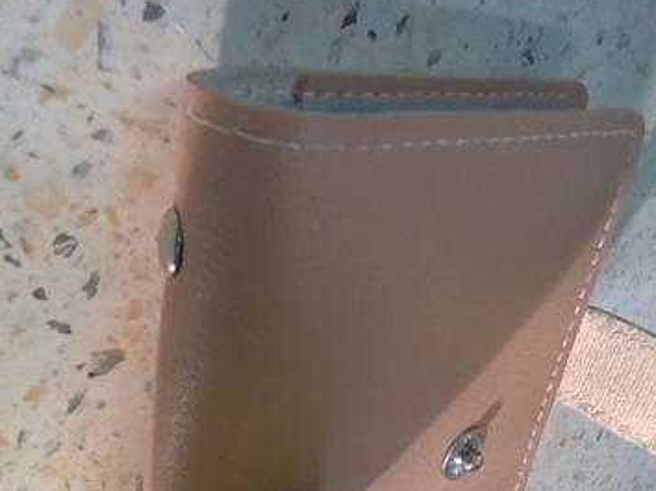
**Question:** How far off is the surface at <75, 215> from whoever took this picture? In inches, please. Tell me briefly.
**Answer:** The surface at <75, 215> is at a depth of 2.8 in.

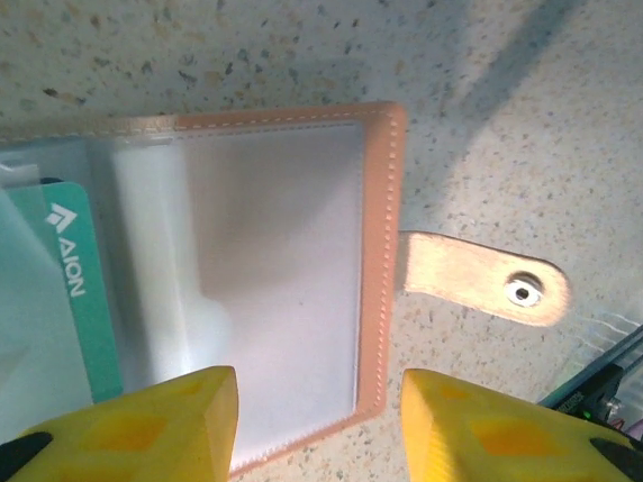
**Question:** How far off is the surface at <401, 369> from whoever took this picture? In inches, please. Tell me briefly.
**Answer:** The surface at <401, 369> is at a depth of 7.4 in.

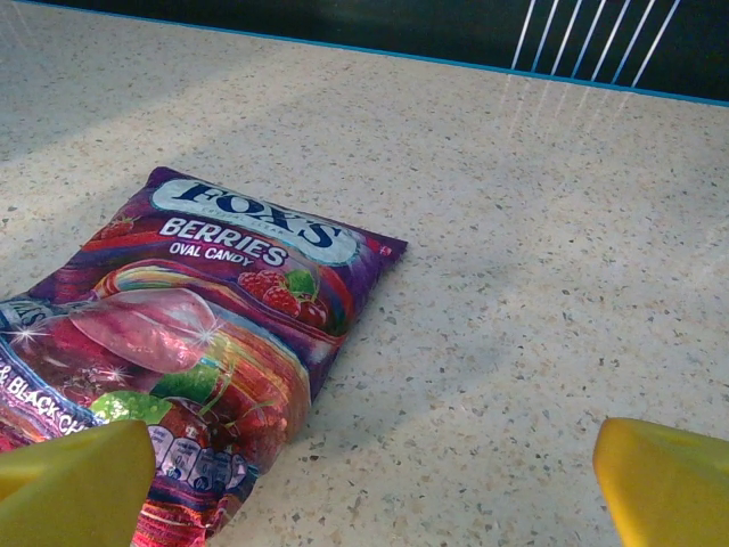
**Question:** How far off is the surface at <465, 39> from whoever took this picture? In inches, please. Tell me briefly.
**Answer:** The surface at <465, 39> is at a depth of 15.3 in.

